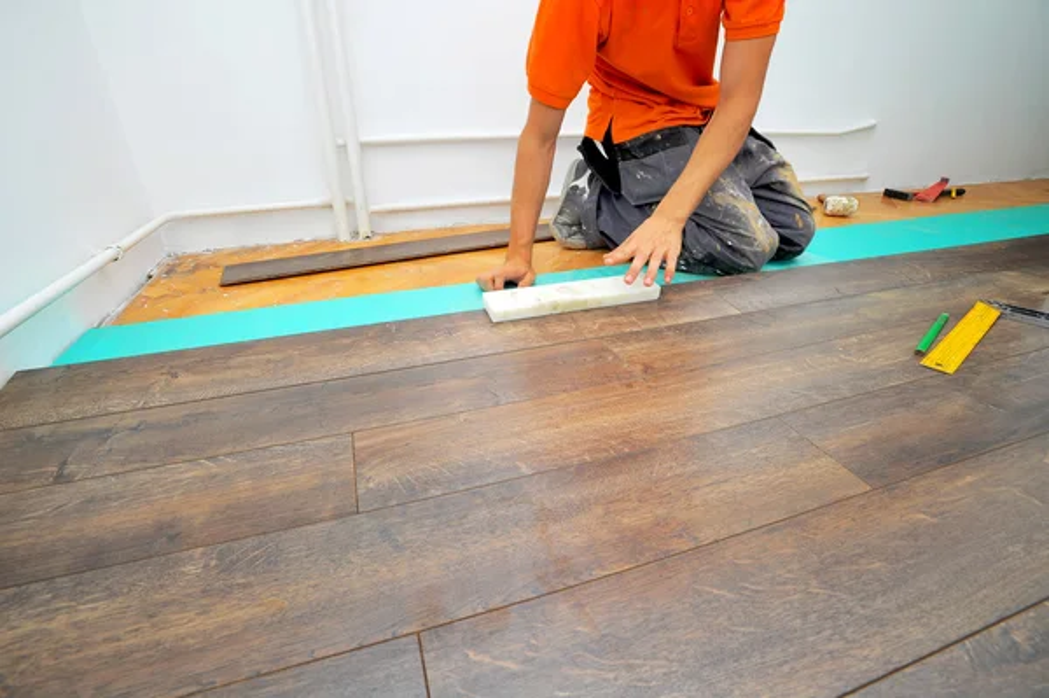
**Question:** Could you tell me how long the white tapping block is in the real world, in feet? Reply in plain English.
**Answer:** Measured along its longest side, the white tapping block is about 1.1 ft.

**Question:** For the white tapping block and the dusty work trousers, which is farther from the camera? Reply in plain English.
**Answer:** In this photo, of the white tapping block and the dusty work trousers, the more distant one is the dusty work trousers.

